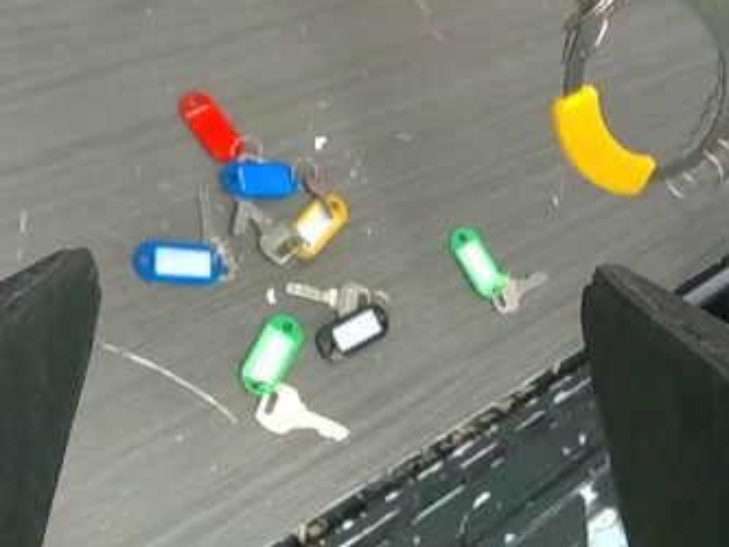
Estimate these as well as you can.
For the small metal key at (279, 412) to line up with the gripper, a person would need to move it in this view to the right.
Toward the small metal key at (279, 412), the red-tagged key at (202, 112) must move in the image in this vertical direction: down.
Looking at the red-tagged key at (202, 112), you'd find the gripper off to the right in this shot.
